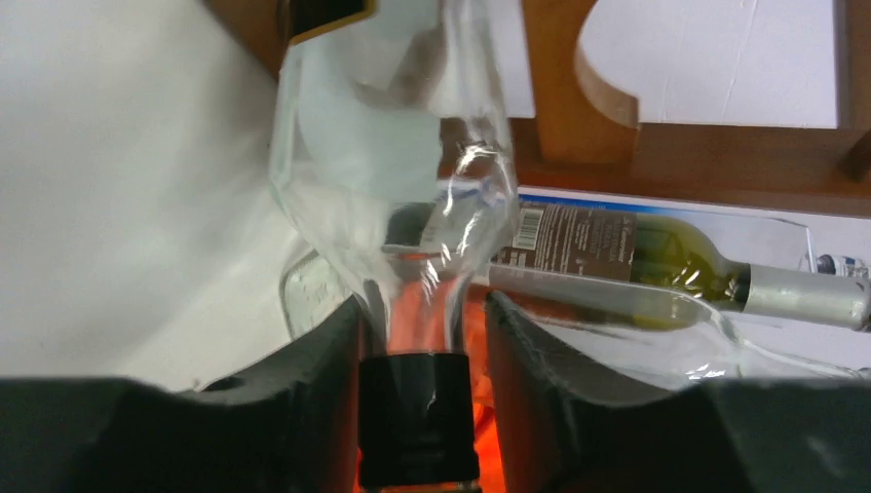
### In image coordinates, is the end effector's position left of the wine bottle seen at (x=645, y=249)? Return a boolean.
true

### Is the wine bottle seen at (x=645, y=249) sitting left or right of the black cap seen at (x=415, y=385) in the photo?
right

### The wine bottle seen at (x=645, y=249) remains still. In the picture, must the black cap seen at (x=415, y=385) travel down or up to get to it?
up

### Does sliding the wine bottle seen at (x=645, y=249) across to the black cap seen at (x=415, y=385) bring it closer to the camera or take it farther from the camera?
closer

